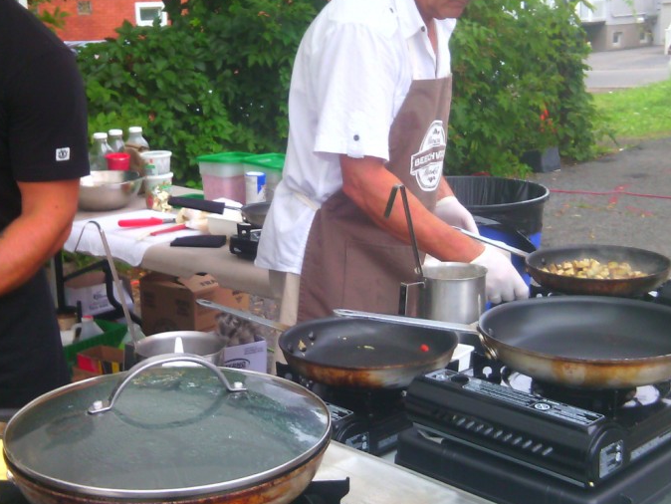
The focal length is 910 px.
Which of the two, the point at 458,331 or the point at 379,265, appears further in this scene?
the point at 379,265

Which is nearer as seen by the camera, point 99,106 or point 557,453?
point 557,453

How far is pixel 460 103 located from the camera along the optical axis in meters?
8.40

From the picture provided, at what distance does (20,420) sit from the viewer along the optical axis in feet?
3.58

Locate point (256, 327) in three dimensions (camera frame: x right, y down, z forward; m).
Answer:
(-0.33, 0.31, 3.76)

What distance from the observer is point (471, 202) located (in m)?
5.06

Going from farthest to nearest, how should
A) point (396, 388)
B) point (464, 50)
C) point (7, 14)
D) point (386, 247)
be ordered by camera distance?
1. point (464, 50)
2. point (386, 247)
3. point (7, 14)
4. point (396, 388)

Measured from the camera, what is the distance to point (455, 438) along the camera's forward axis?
58.7 inches

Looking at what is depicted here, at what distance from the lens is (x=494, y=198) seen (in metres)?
4.94

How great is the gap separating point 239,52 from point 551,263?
5.16 metres

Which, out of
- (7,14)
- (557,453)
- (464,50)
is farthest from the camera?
(464,50)

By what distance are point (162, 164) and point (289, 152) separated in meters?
2.07

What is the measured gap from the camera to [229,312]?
2013 mm

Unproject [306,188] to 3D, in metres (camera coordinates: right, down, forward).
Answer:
(-0.08, -0.18, 2.58)

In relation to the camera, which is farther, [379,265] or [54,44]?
[379,265]

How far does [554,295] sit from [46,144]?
1147mm

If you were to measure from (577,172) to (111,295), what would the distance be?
7710mm

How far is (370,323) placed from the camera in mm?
1875

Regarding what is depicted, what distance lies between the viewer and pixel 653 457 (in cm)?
147

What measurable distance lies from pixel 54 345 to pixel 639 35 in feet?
130

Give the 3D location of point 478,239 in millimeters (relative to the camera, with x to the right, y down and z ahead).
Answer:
(409, -37, 2663)

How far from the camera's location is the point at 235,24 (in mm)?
6995

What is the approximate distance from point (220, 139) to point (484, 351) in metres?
5.07
